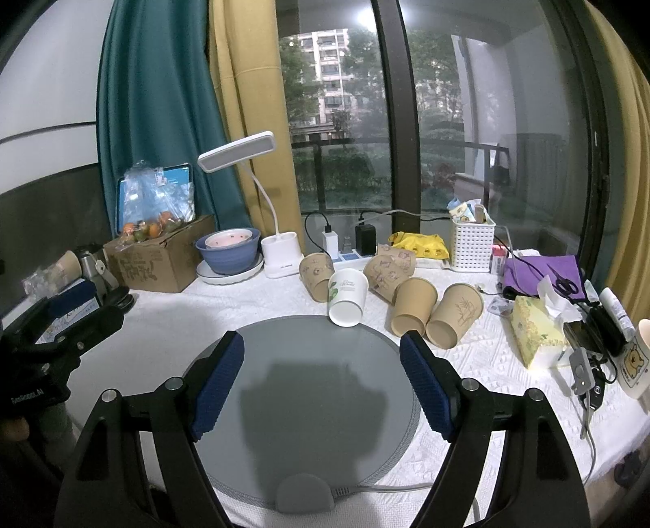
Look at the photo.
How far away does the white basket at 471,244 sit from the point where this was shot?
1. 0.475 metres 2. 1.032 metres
1.
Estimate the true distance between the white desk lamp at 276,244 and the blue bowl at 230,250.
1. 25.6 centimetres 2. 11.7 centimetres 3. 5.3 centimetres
2.
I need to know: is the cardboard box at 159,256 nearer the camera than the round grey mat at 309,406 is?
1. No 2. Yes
1.
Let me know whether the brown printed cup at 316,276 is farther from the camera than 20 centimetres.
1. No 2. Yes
2.
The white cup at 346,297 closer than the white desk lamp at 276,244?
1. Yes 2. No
1.
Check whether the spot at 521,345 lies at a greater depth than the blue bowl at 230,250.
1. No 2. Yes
1.
